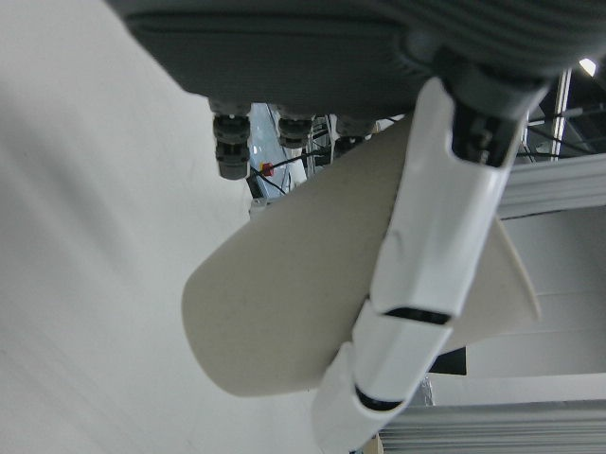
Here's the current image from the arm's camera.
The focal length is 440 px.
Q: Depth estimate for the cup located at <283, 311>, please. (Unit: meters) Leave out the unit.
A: 0.117
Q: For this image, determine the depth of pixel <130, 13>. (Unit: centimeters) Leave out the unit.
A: 7.7
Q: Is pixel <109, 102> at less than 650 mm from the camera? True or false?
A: true
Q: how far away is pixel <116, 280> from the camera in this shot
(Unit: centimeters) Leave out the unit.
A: 32.2
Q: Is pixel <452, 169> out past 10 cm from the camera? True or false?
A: false
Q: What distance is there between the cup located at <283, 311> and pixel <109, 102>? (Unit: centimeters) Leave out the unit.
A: 30.8
